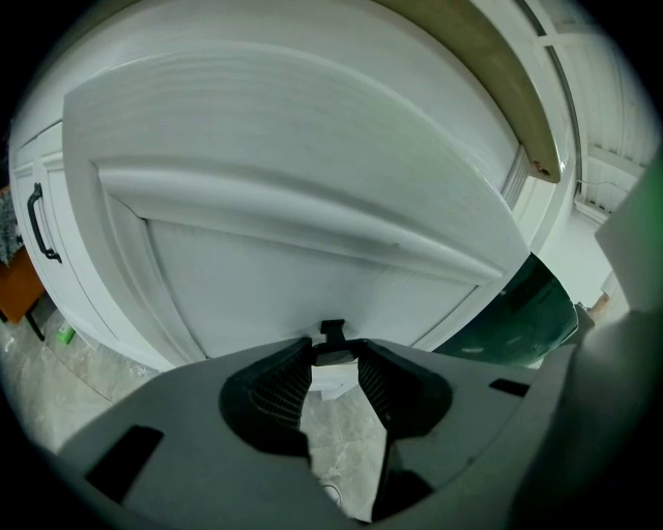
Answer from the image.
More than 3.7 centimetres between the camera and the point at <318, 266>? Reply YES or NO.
YES
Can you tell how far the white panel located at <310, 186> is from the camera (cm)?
5.2 centimetres
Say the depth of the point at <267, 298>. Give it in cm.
8.5 centimetres
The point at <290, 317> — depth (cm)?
9.6 centimetres
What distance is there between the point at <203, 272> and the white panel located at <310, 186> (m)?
0.069 metres
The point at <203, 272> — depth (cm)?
6.8 centimetres
